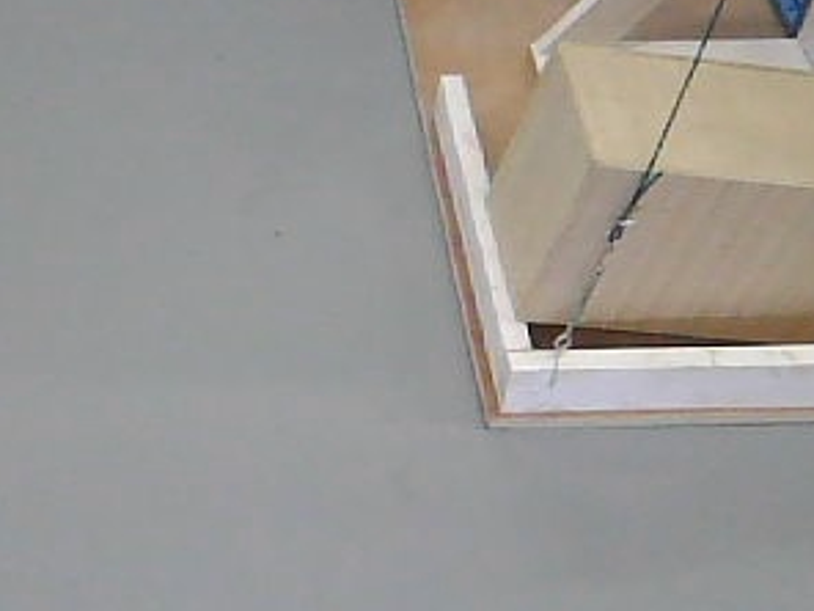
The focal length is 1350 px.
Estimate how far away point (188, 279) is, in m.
1.782
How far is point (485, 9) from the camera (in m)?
2.136
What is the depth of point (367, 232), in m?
1.839
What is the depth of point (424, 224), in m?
1.842
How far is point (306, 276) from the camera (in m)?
1.782
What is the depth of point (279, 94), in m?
2.040
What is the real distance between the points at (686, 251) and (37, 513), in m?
0.789
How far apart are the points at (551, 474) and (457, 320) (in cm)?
25.0
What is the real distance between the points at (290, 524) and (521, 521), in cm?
26.0
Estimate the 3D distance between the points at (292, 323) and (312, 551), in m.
0.345
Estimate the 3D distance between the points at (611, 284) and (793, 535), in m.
0.352
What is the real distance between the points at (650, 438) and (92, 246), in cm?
75.7
